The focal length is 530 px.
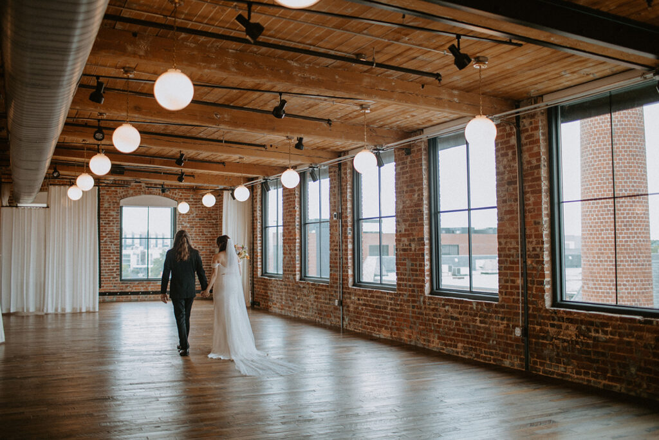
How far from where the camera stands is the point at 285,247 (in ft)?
40.3

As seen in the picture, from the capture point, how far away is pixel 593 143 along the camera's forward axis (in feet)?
19.7

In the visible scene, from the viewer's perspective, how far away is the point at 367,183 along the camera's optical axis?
983cm

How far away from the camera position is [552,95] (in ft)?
21.0

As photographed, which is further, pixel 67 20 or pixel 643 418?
pixel 643 418

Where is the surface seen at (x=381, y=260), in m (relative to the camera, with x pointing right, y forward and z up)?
(0.92, 9.45, -0.72)

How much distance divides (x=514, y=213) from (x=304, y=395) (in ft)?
11.4

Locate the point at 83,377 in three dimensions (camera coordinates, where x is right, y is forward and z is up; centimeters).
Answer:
(-284, 614, -182)

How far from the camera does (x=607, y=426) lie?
4.43 m

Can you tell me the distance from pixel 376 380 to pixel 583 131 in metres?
3.70

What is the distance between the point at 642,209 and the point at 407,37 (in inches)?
121

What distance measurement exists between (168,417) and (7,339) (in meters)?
5.91

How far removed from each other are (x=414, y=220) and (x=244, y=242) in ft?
22.8

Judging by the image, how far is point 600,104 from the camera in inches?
235

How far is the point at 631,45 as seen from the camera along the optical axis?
14.6 ft

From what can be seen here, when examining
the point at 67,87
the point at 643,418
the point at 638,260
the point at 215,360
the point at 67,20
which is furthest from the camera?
the point at 215,360

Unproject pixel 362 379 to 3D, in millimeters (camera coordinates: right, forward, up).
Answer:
(377, 6047, -1806)

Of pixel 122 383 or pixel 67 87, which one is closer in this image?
pixel 67 87

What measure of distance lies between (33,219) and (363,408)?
37.5 feet

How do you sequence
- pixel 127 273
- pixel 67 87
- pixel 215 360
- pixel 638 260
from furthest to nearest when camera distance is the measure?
pixel 127 273 → pixel 215 360 → pixel 638 260 → pixel 67 87

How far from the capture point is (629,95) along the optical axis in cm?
569

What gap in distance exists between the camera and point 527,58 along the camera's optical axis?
530 centimetres

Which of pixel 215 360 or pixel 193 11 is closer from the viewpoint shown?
pixel 193 11
